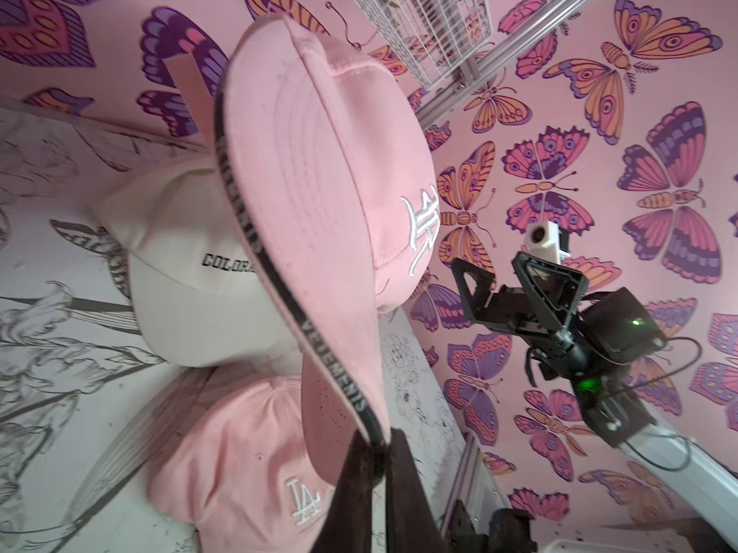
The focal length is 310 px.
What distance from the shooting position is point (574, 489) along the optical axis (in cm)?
71.5

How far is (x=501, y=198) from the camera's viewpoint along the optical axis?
0.72 m

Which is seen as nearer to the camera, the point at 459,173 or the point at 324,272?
the point at 324,272

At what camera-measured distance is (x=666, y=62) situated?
0.56 meters

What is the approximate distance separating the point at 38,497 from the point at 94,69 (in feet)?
1.26

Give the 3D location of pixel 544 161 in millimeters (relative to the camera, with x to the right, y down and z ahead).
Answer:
(392, -241, 672)

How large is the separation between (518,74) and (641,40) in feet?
0.71

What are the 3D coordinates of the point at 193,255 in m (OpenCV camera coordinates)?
(-0.191, -0.022, 0.348)

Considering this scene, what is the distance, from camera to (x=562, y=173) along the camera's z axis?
658 mm

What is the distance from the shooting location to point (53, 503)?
0.24 m

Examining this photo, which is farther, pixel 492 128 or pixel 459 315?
pixel 459 315

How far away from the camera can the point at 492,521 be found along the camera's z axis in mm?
517

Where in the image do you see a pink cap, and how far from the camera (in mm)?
[316,192], 84 mm

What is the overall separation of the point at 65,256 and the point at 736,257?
98.9 centimetres

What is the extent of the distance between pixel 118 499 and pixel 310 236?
0.32 meters

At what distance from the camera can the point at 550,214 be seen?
0.68m

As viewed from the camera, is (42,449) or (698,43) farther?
(698,43)

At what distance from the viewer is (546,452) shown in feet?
2.41
